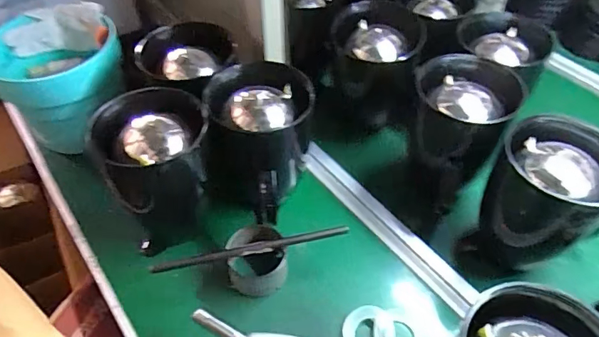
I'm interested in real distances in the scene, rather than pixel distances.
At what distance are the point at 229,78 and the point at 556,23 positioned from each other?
720 millimetres

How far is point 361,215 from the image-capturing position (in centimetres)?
64.9

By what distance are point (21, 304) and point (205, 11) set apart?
716 millimetres

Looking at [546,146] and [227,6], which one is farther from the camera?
[227,6]

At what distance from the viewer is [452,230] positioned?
0.619 meters

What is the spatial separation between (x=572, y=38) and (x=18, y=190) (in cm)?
122.5

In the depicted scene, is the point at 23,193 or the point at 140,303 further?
the point at 23,193

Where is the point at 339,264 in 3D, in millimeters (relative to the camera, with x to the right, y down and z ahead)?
(55, 133, 627)

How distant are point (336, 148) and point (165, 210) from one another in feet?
0.968

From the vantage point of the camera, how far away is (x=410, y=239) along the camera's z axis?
631 mm

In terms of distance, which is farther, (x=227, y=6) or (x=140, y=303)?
(x=227, y=6)

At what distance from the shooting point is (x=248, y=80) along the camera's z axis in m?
0.581

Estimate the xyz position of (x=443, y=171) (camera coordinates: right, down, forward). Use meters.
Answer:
(0.180, 0.004, 0.564)

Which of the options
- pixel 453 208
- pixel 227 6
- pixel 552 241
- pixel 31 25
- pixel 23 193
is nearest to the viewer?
pixel 552 241

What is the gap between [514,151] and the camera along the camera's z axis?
517 mm

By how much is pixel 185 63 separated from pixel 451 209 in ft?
1.362

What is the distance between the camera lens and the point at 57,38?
74.4cm

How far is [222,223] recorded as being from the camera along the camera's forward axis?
0.611m

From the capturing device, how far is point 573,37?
2.992 ft

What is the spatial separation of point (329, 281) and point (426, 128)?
0.241 m

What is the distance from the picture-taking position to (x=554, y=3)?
3.121 ft

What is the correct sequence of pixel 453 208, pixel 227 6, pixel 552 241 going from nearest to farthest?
pixel 552 241, pixel 453 208, pixel 227 6

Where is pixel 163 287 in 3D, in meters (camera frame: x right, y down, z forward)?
(-0.184, 0.160, 0.611)
